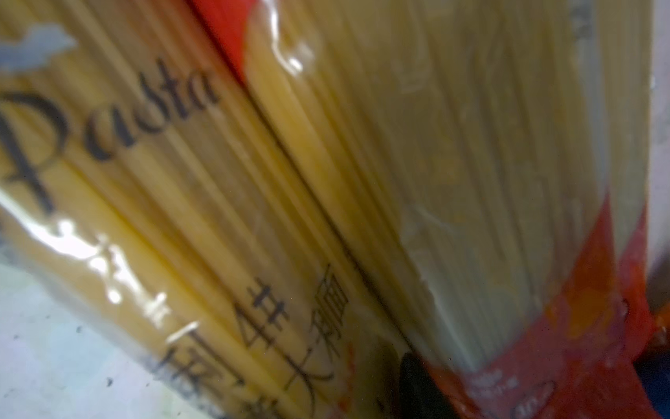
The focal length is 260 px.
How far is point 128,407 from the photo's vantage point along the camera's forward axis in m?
0.097

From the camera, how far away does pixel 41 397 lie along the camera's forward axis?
0.088m

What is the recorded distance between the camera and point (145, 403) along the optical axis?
0.098m

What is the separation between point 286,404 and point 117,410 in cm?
8.6

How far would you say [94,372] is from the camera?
3.56 inches

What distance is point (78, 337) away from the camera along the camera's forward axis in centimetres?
8.6

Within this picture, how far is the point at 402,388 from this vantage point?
0.284 ft

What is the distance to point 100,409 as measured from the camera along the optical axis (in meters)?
0.094

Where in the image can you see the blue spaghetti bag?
[154, 215]

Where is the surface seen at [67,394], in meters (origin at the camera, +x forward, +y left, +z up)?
(0.090, 0.093, -0.060)

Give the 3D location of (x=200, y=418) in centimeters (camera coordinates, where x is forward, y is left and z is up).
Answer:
(10.6, 5.5, -8.0)

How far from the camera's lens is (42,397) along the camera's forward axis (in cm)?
8.8
